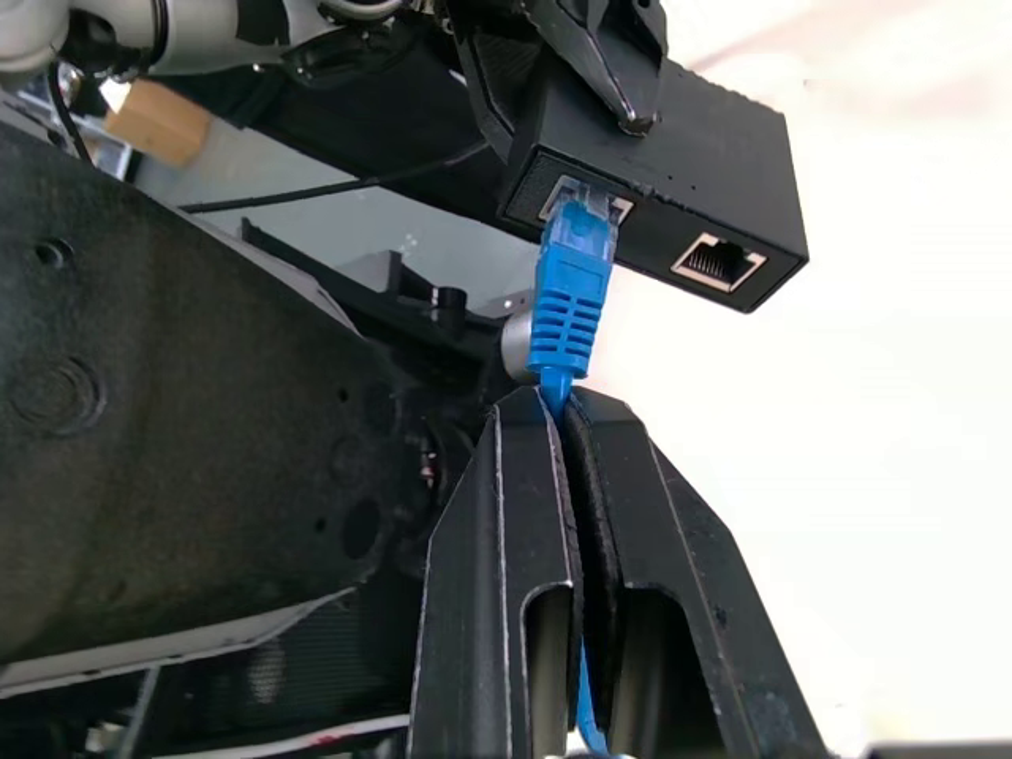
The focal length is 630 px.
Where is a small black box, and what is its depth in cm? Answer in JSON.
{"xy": [712, 228], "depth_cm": 12.1}
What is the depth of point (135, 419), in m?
0.208
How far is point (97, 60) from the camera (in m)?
0.242
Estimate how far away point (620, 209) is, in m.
0.120
